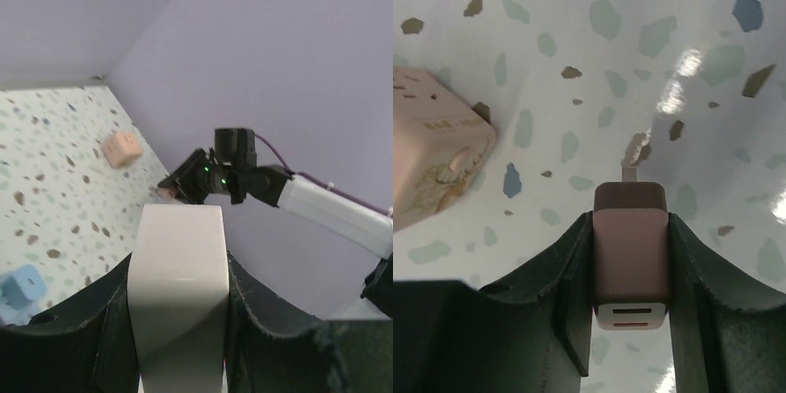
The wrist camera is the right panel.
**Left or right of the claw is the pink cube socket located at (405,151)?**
Confirmed: left.

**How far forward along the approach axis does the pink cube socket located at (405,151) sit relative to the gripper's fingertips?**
Close to 0.7 in.

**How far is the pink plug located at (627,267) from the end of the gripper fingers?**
That's about 1.3 in.

